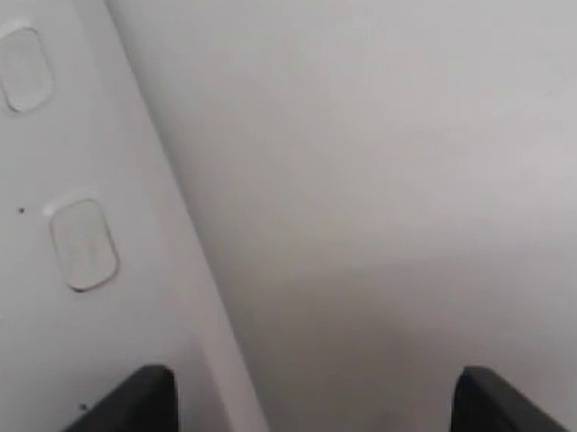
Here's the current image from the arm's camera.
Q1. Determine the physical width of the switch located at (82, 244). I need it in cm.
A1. 1 centimeter

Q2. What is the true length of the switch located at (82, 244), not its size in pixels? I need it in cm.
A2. 2 centimeters

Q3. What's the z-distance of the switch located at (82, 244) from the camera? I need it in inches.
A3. 6 inches

